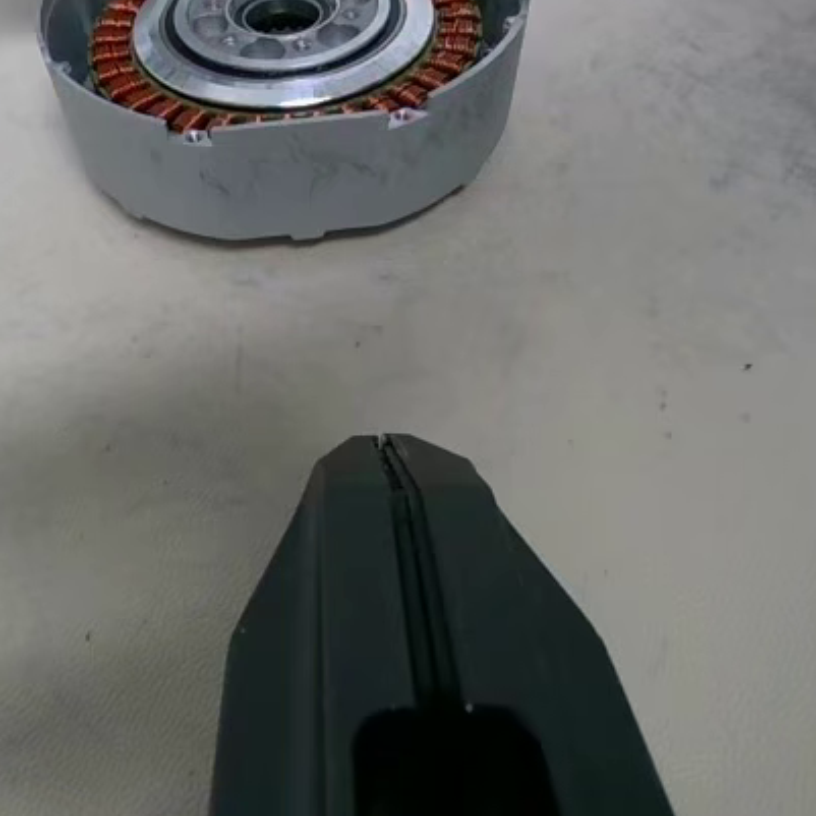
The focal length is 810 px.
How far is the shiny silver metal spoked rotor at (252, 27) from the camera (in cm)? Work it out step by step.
Physical span ≈ 5.9 cm
Endpoints: (135, 27), (434, 27)
Span in pixels = 434 − 135 = 299 px
Distance = focal length × physical span ÷ span in pixels = 810 × 5.9 ÷ 299 = 16.0 cm
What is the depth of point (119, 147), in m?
0.139
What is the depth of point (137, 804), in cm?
9.8
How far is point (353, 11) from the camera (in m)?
0.155
